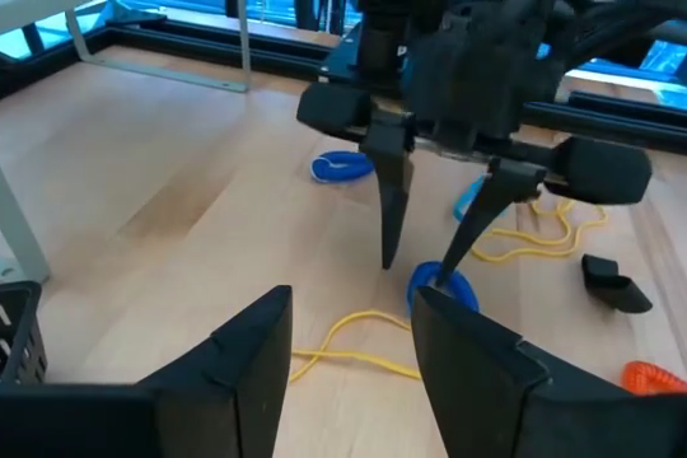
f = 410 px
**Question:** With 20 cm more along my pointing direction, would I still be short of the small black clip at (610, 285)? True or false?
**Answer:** false

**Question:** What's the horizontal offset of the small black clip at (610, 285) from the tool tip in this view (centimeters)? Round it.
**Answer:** 18 cm to the right

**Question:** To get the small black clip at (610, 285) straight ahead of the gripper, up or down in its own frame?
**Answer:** down

